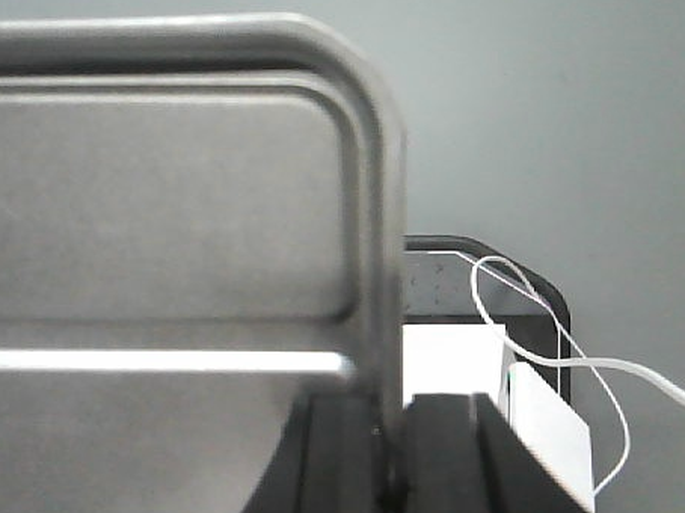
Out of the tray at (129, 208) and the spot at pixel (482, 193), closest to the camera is the tray at (129, 208).
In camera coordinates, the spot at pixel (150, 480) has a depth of 13.4 centimetres.
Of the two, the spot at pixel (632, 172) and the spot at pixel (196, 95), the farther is the spot at pixel (632, 172).
